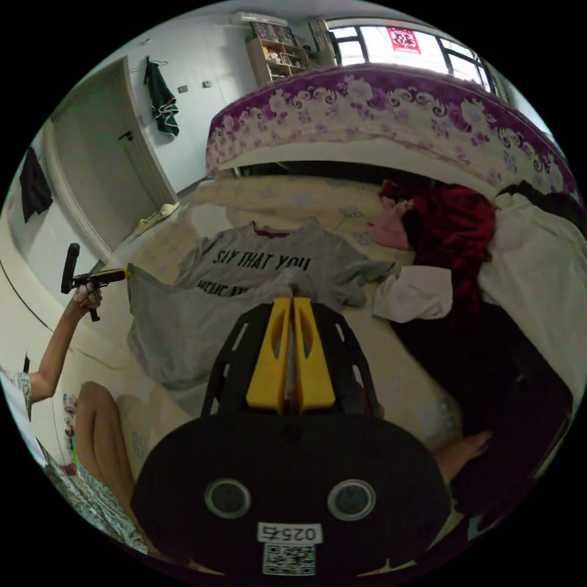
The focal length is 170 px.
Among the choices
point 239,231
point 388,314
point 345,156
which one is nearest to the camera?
point 388,314

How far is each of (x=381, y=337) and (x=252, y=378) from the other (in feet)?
1.000

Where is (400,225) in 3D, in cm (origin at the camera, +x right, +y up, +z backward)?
(32.4, 22.6, -43.6)

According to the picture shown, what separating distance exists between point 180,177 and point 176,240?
131.0 centimetres

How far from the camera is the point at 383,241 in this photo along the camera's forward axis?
0.454 m

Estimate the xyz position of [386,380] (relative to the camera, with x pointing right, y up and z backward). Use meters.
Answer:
(0.162, -0.141, -0.254)

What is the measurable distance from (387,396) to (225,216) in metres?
0.937

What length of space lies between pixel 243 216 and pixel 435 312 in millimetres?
791

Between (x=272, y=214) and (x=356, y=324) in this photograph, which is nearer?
(x=356, y=324)

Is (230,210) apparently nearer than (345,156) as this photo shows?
No

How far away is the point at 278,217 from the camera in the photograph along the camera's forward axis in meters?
0.645

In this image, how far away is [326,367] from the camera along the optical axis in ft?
0.229

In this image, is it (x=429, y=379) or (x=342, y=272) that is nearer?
(x=429, y=379)

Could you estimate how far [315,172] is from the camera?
0.657 meters

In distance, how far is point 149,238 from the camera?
3.162 ft

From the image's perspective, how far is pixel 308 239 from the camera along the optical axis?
51.7 cm

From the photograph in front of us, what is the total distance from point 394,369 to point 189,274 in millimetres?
651

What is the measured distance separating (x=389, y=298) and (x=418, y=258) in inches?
5.74

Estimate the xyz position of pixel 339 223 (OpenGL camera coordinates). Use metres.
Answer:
(0.157, 0.264, -0.546)

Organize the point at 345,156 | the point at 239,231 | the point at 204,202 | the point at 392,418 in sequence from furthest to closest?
the point at 204,202 → the point at 239,231 → the point at 345,156 → the point at 392,418

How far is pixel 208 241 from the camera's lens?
25.28 inches

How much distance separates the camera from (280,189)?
70.3cm

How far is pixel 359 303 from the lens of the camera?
1.135ft
